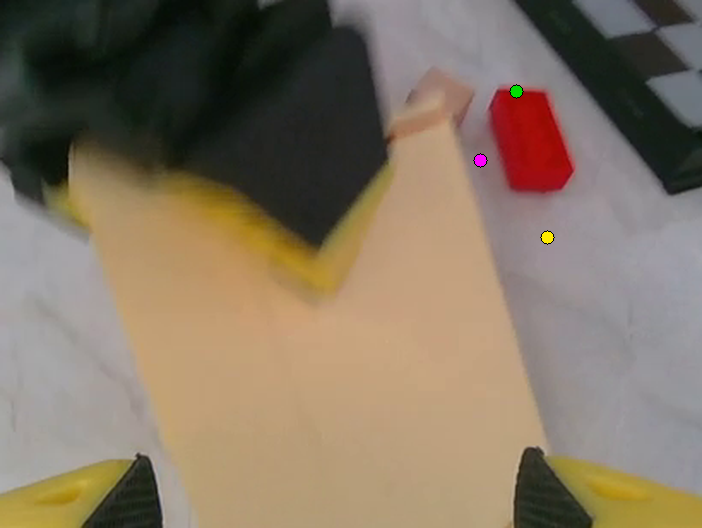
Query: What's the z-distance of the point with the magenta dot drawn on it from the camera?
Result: About 39.6 cm.
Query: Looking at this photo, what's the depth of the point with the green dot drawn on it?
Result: About 40.0 cm.
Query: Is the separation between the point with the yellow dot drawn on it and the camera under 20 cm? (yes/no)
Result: No.
